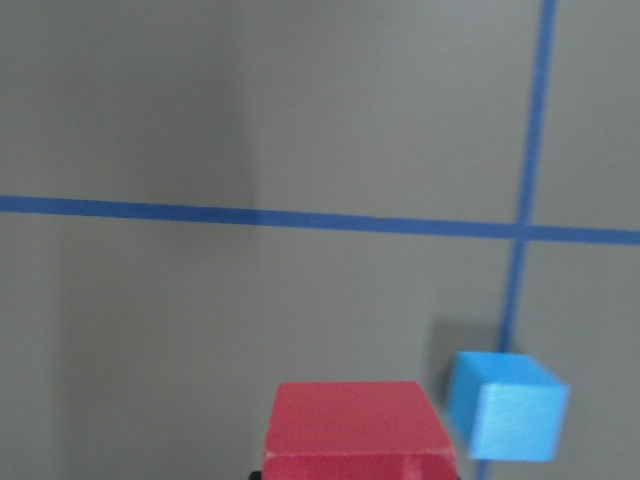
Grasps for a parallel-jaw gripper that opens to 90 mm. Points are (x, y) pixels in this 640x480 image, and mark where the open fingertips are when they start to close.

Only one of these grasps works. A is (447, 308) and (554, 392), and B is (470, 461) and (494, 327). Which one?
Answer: B

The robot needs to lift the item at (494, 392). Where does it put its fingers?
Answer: [[445, 443], [540, 340]]

